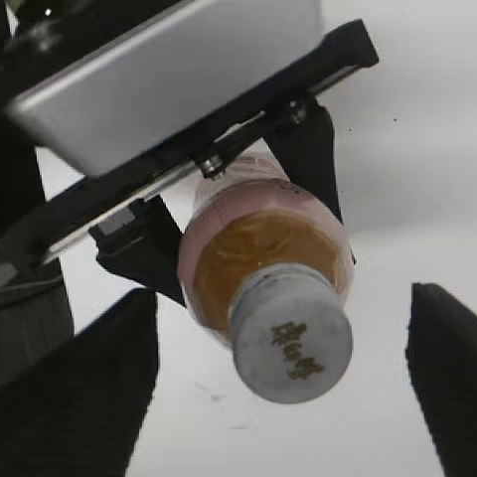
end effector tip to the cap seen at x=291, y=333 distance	0.9 cm
